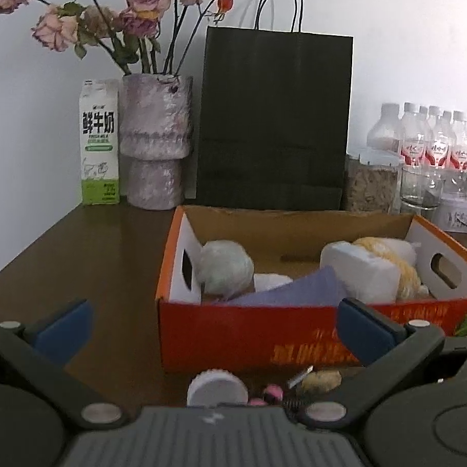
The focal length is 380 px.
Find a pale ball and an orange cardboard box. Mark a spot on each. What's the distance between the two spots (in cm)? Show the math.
Pale ball: pixel (223, 266), depth ≈ 38.5 cm
Orange cardboard box: pixel (326, 341), depth ≈ 27.7 cm
Offset in the image plane ≈ 8.9 cm
Depth offset = 38.5 - 27.7 = 10.8 cm
Total distance = sqrt(offset in the image plane^2 + depth offset^2) = sqrt(8.9^2 + 10.8^2) = 14.0 cm
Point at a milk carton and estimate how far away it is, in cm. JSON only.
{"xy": [100, 151], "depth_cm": 67.2}
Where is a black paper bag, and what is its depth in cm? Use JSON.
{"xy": [272, 120], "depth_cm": 62.3}
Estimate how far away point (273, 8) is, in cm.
66.5
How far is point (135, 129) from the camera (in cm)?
63.4
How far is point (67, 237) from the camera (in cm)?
54.5
